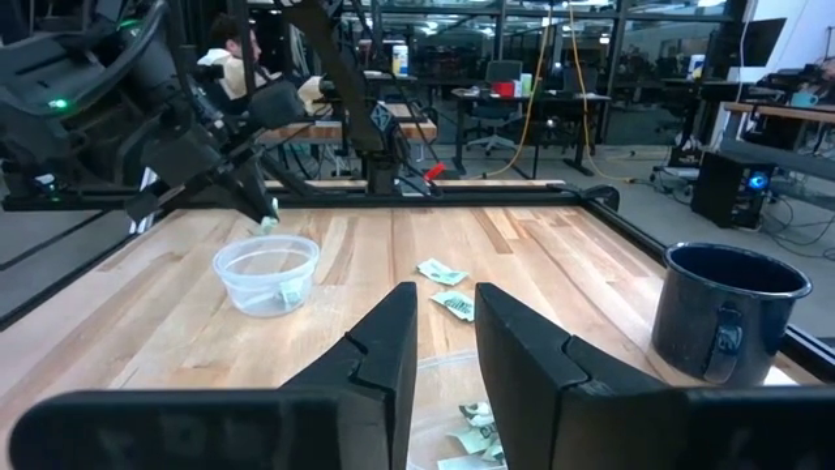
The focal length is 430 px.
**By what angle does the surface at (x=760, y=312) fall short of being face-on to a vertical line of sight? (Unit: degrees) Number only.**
89

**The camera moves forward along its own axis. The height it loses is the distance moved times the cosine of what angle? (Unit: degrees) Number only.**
68

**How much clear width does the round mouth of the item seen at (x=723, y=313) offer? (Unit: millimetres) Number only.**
89

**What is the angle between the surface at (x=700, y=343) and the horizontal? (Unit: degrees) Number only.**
89

